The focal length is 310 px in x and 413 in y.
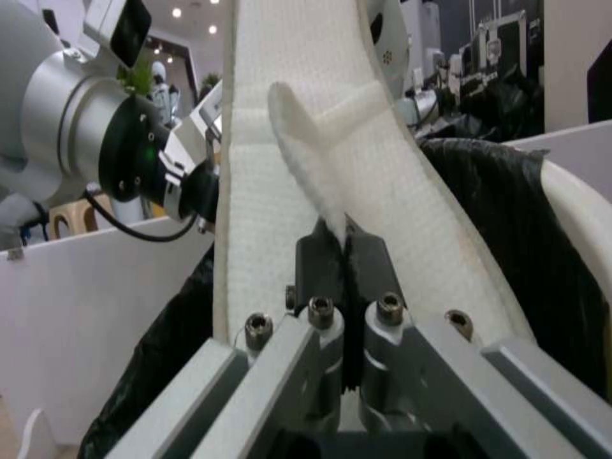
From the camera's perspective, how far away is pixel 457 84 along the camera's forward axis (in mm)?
872

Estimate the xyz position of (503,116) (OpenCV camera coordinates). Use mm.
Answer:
(993, -429, 1560)

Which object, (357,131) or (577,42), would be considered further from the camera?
(577,42)

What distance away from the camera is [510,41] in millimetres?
1809

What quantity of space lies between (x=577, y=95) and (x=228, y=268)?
149.7 centimetres

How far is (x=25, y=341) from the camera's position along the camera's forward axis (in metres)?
0.701

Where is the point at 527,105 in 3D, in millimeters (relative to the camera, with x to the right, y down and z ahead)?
(1100, -465, 1538)

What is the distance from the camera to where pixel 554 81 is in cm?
128.5

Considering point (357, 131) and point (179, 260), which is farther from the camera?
point (179, 260)

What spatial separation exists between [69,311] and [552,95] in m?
1.768

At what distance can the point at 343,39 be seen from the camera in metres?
0.219

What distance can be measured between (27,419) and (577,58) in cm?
190.2

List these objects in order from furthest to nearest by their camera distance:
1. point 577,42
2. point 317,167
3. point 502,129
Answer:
point 502,129 > point 577,42 > point 317,167

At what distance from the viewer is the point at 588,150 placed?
0.422 metres

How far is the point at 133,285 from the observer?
0.607 m

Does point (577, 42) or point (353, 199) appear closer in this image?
point (353, 199)

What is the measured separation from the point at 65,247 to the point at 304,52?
25.06 inches

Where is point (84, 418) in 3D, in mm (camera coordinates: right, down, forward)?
(-514, 327, 714)

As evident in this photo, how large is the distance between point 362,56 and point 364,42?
0.011 m

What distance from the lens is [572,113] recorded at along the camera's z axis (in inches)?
47.10

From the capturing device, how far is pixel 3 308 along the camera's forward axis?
2.280 feet

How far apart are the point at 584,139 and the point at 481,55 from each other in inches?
69.85

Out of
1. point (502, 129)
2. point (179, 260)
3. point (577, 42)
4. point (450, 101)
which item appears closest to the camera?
point (179, 260)
